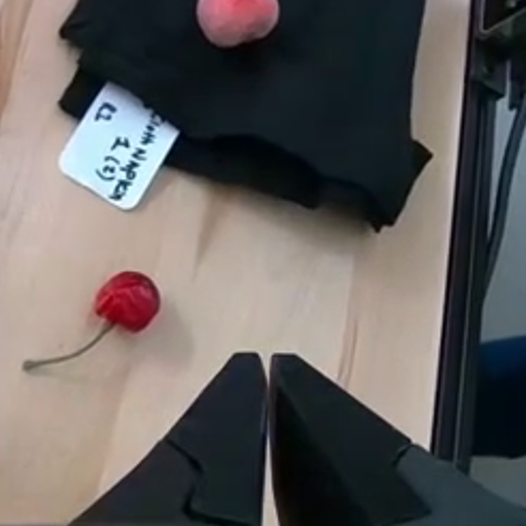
To swap the places of the stem at (x=31, y=362) and the white tag at (x=120, y=142), which way in the image must the stem at (x=31, y=362) move, right or left?
a. right
b. left
Answer: a
If the stem at (x=31, y=362) is the target, which direction of camera turn would worsen the aim, right or left?
a. left
b. right
Answer: b
